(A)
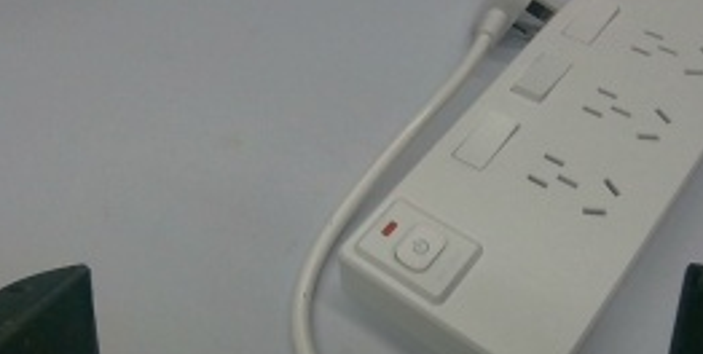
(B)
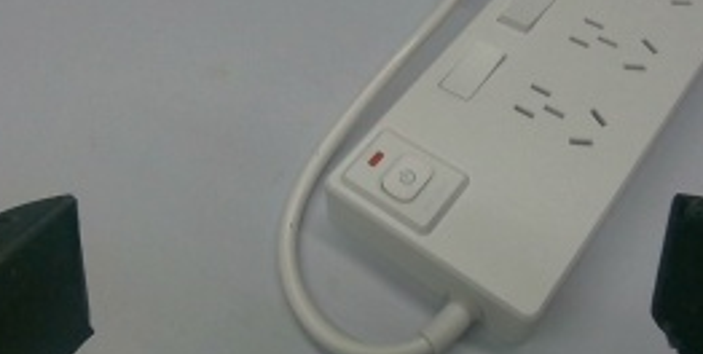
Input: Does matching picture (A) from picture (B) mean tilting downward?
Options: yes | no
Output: no
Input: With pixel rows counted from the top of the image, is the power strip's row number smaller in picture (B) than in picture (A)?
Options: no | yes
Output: yes
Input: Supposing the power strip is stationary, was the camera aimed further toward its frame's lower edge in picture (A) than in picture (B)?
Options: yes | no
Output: no
